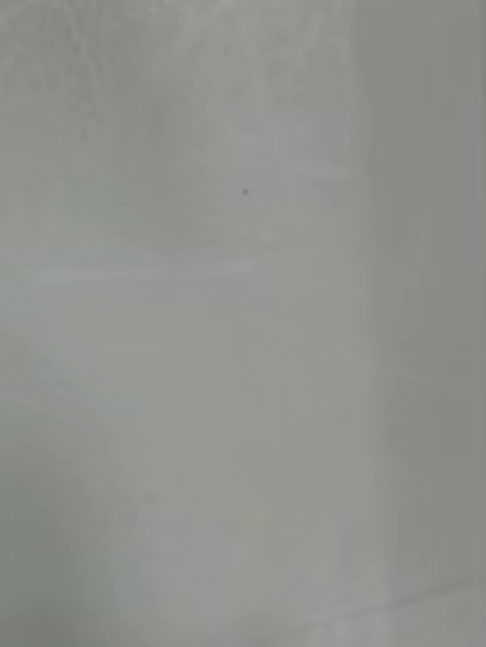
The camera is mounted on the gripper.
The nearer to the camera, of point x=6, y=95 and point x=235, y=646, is point x=6, y=95.
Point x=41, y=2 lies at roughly 15 cm from the camera.
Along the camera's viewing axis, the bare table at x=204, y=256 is 17 cm out.
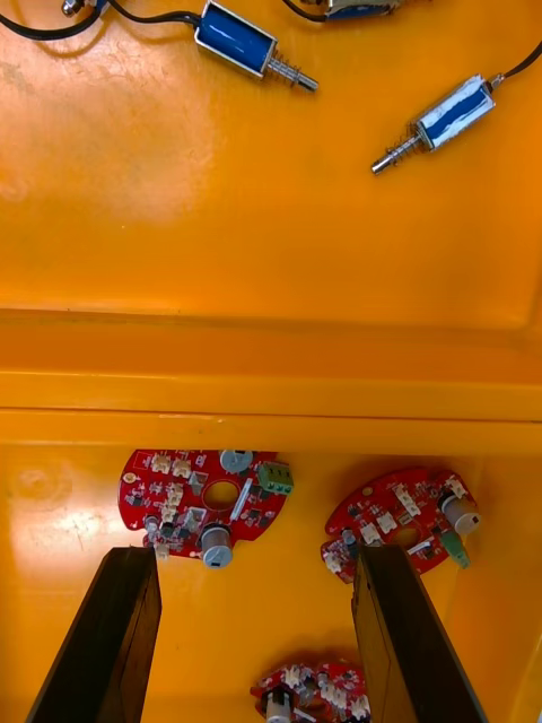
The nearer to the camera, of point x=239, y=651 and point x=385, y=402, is point x=385, y=402.
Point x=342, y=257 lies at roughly 21 cm from the camera.
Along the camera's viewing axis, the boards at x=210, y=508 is 24 cm out.
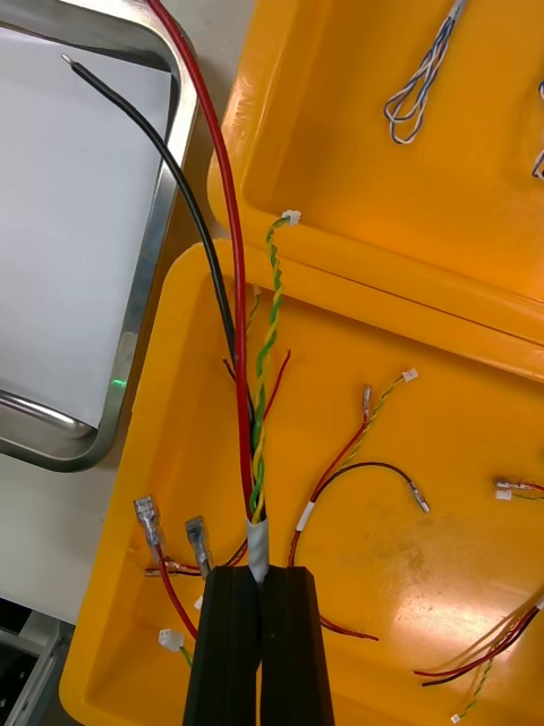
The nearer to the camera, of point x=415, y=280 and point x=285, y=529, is point x=415, y=280.
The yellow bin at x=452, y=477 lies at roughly 27 cm from the camera.
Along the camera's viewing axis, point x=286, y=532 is 30 cm out.
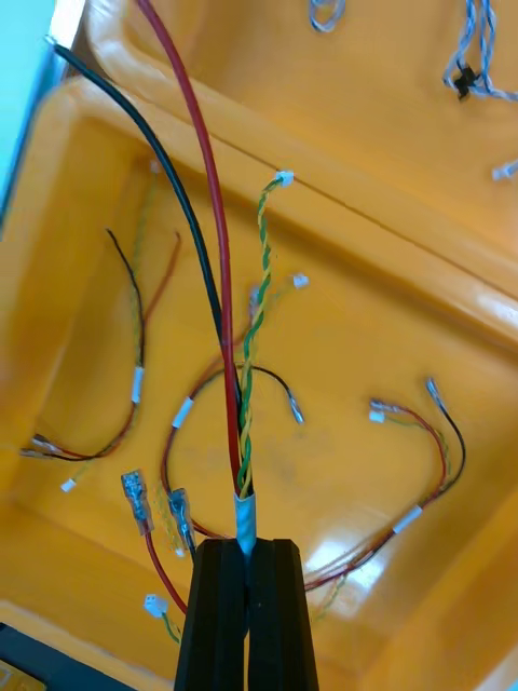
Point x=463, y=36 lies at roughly 21 cm from the camera.
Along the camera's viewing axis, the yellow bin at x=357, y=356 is 26 cm out.
